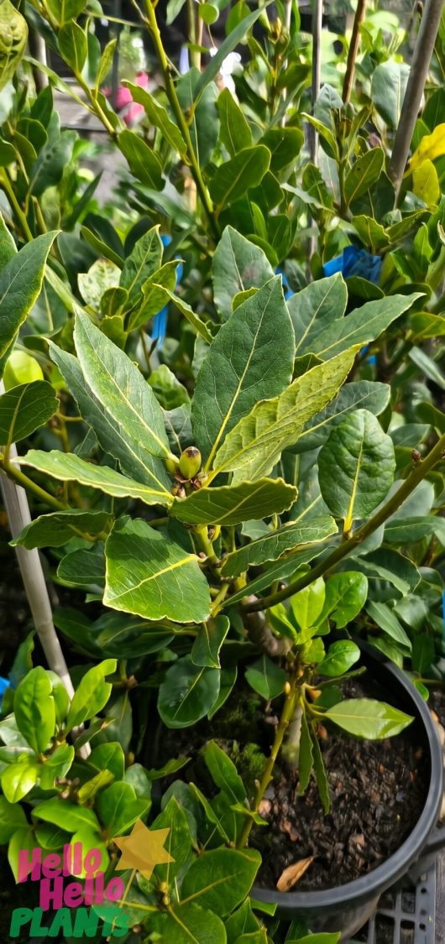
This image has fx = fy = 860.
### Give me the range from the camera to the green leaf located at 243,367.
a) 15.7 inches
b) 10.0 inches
a) 15.7 inches

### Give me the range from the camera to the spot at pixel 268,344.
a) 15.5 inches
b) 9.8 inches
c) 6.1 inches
a) 15.5 inches

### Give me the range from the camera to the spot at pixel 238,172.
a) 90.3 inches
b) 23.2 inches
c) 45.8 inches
b) 23.2 inches

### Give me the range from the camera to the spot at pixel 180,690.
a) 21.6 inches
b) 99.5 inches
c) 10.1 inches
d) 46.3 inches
a) 21.6 inches

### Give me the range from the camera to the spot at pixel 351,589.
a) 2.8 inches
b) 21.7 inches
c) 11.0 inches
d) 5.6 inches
b) 21.7 inches

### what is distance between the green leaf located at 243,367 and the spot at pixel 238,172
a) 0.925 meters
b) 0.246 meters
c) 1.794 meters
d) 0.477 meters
b) 0.246 meters

